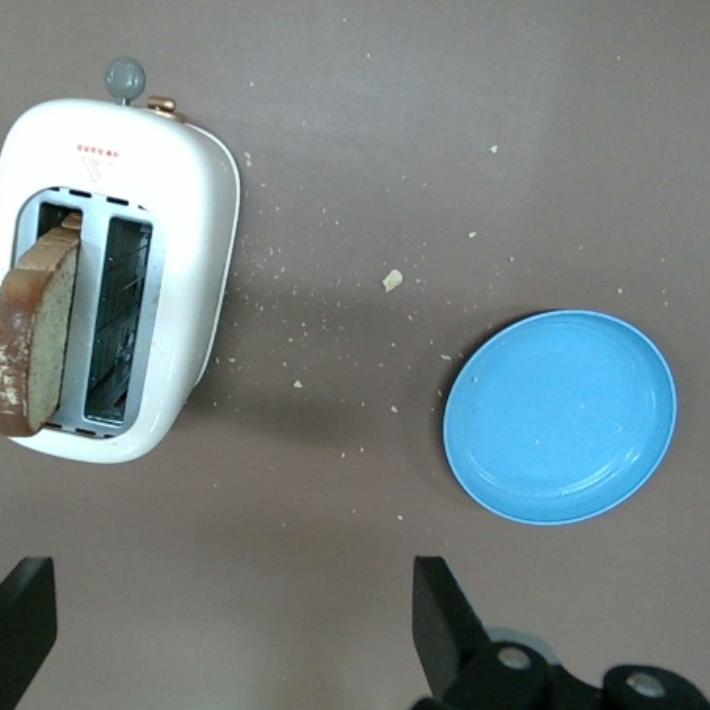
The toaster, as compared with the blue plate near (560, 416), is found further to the left in the image.
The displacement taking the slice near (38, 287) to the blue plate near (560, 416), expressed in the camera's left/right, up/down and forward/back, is 37.1 cm right, 9.3 cm down and 23.5 cm forward.
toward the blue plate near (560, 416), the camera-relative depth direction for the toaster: farther
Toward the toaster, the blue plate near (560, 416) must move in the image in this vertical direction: up.
